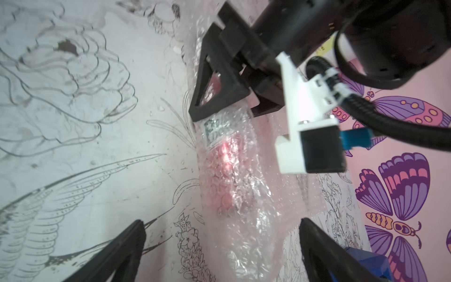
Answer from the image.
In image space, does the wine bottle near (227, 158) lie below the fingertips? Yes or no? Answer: No.
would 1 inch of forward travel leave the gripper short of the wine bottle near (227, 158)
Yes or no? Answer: Yes.
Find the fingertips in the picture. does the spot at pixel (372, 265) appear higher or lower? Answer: Lower.
